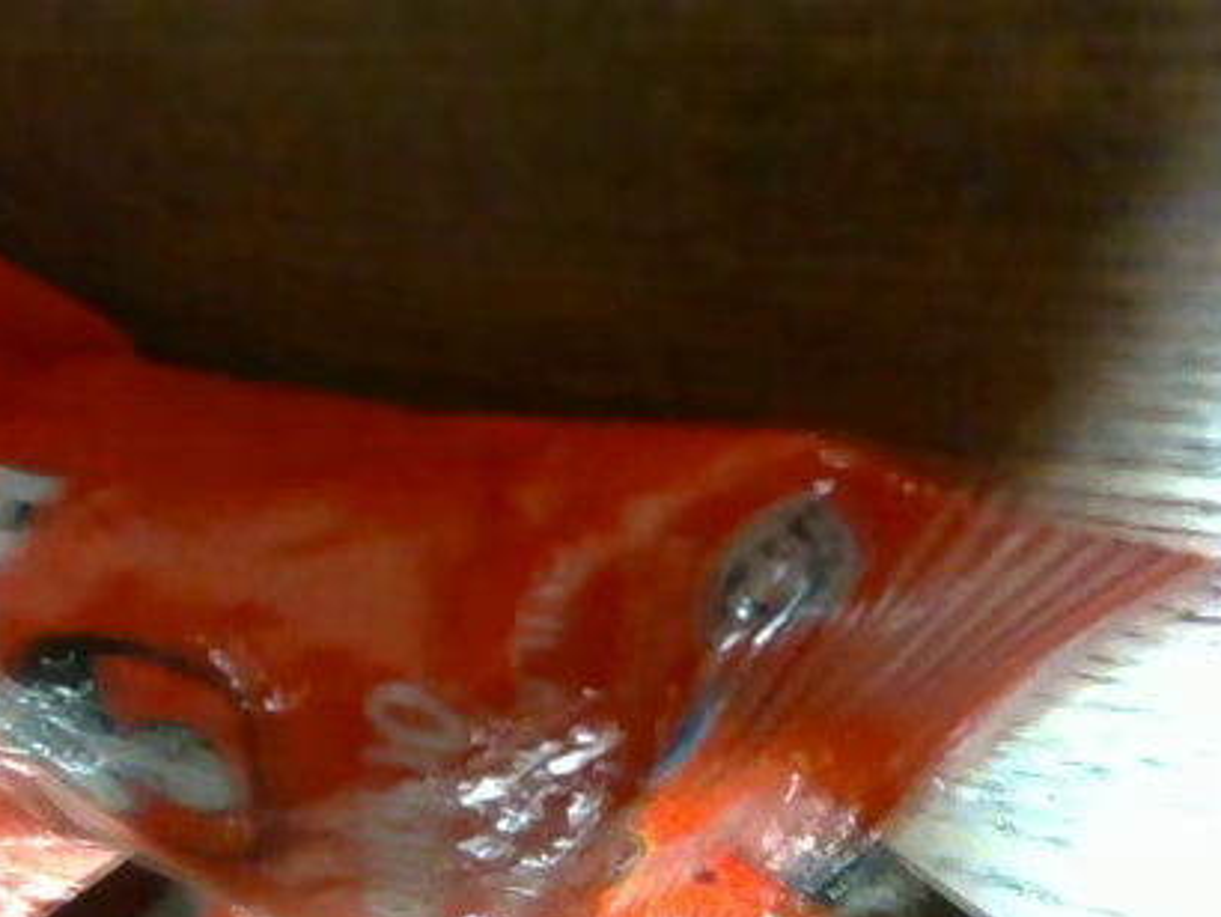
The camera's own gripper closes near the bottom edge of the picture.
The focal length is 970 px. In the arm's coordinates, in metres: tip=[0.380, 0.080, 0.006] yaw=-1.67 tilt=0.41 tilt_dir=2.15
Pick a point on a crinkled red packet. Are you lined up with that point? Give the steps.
Crinkled red packet: at (308, 656)
Spot straight below the gripper: (504, 887)
Gap right in the picture ≈ -0.010 m
Gap up in the picture ≈ 0.039 m
Picture right, in the arm's axes = (cos(yaw), sin(yaw)) = (cos(-1.67), sin(-1.67)) = (-0.099, -0.995)
Picture up, in the arm's axes = (-sin(yaw), cos(yaw)) = (0.995, -0.099)
Move = gap right × picture right + gap up × picture up = -0.010 × (-0.099, -0.995) + 0.039 × (0.995, -0.099) = (0.040, 0.006) m
New position = tip + move = (0.380, 0.080) + (0.040, 0.006) = (0.420, 0.086) m
Distance to move = √(0.040² + 0.006²) = 0.040 m
Lined up (within 0.02 m)? 0.040 ≥ 0.02, so no
